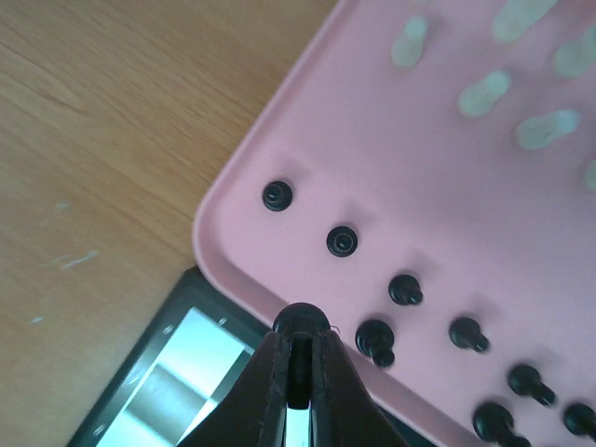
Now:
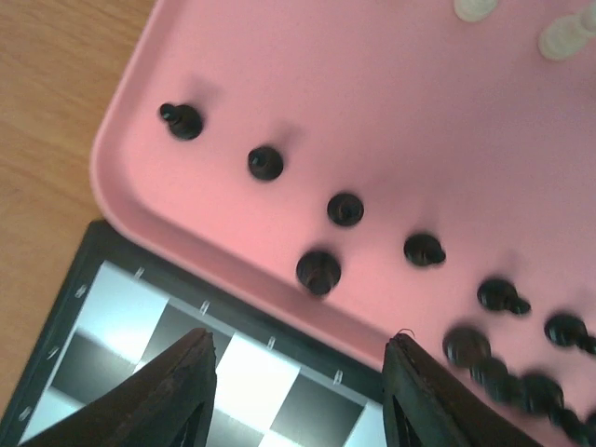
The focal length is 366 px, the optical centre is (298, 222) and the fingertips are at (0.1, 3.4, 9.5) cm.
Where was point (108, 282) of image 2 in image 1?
[193, 326]
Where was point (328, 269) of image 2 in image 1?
[385, 338]
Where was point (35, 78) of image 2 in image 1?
[152, 138]
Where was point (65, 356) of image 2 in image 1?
[144, 384]
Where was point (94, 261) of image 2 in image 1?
[184, 305]
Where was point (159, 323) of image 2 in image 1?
[232, 368]
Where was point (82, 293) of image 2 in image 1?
[168, 332]
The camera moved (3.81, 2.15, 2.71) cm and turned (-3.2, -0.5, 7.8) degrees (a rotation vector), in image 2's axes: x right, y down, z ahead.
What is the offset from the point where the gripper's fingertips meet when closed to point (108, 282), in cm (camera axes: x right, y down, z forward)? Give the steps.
Same point in image 1: (193, 326)
Lens distortion: small
Without the rotation = (193, 326) rotated by (3.2, 0.5, -7.8) degrees = (211, 317)
Parallax in x = 211 - 108 = 103 px
Pixels from centre = 211 - 298 = -87 px
Depth = (focal length * move right - pixels from centre * move ahead) / parallax = (366 * 3.81 - (-87) * 2.71) / 103 = (1394.46 - (-235.77)) / 103 = 1630.23 / 103 = 15.8 cm
Right of the camera = (x - centre x) * depth / focal length = (108 - 298) * 15.8 / 366 = -8.2 cm
Down from the camera = (y - centre y) * depth / focal length = (282 - 222) * 15.8 / 366 = 2.6 cm
Offset = (right, down, depth) - fingertips = (-8.2, 2.6, 15.8) - (0.1, 3.4, 9.5) = (-8.3, -0.8, 6.3) cm
Would the fingertips close on that exact spot? no
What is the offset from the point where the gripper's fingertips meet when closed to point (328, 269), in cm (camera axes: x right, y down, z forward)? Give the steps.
Same point in image 1: (385, 338)
Lens distortion: small
Without the rotation = (385, 338) rotated by (3.2, 0.5, -7.8) degrees = (400, 303)
Parallax in x = 400 - 328 = 72 px
Pixels from centre = 400 - 298 = 102 px
Depth = (focal length * move right - pixels from centre * move ahead) / parallax = (366 * 3.81 - 102 * 2.71) / 72 = (1394.46 - 276.42) / 72 = 1118.04 / 72 = 15.5 cm
Right of the camera = (x - centre x) * depth / focal length = (328 - 298) * 15.5 / 366 = 1.3 cm
Down from the camera = (y - centre y) * depth / focal length = (269 - 222) * 15.5 / 366 = 2.0 cm
Offset = (right, down, depth) - fingertips = (1.3, 2.0, 15.5) - (0.1, 3.4, 9.5) = (1.2, -1.4, 6.0) cm
Would the fingertips close on that exact spot? no
